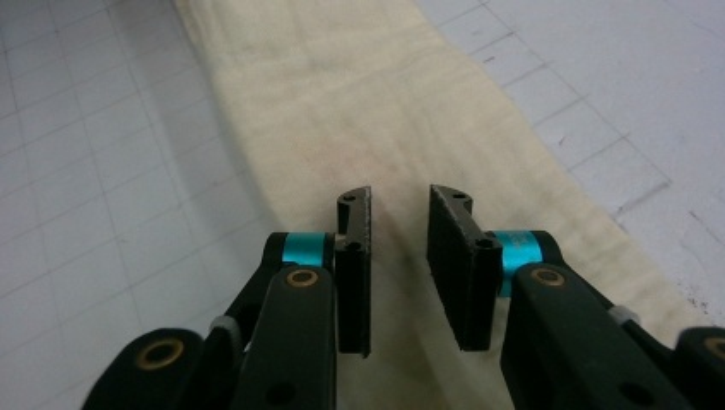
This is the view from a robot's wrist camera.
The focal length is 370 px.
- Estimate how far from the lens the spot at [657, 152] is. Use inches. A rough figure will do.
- About 5 in from the camera.
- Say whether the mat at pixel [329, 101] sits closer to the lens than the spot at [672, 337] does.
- no
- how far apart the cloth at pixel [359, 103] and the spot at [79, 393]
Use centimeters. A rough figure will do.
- Approximately 13 cm.
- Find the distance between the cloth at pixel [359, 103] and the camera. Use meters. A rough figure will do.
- About 0.14 m from the camera.
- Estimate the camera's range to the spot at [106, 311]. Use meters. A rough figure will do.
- It's 0.12 m away.
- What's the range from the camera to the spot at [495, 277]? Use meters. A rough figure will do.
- I'd estimate 0.07 m.
